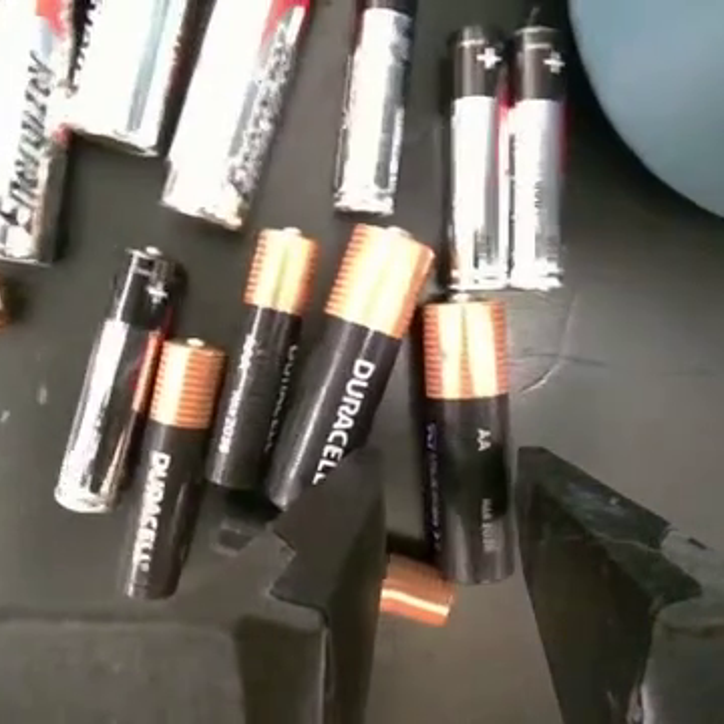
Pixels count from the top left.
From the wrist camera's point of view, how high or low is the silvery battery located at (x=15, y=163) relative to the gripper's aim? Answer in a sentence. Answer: Nudge it 50 millimeters up.
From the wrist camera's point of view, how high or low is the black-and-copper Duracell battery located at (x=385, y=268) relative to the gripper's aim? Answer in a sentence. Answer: Nudge it 34 millimeters up.
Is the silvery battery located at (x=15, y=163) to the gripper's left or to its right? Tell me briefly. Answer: Easy: left.
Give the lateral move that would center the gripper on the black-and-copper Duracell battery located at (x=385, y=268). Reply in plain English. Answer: For the black-and-copper Duracell battery located at (x=385, y=268): 10 millimeters to the left.
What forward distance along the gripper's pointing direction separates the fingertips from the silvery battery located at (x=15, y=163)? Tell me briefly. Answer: Estimated 10 millimeters.
